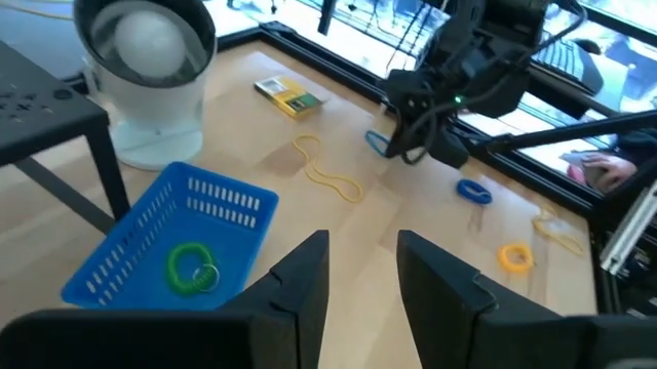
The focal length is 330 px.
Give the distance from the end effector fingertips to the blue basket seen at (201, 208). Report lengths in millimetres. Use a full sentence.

Right now, the blue basket is 286 mm from the gripper tips.

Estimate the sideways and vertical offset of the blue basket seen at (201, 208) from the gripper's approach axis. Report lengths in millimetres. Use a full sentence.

The sideways and vertical offset from the gripper's axis to the blue basket seen at (201, 208) is 149 mm to the left and 86 mm down.

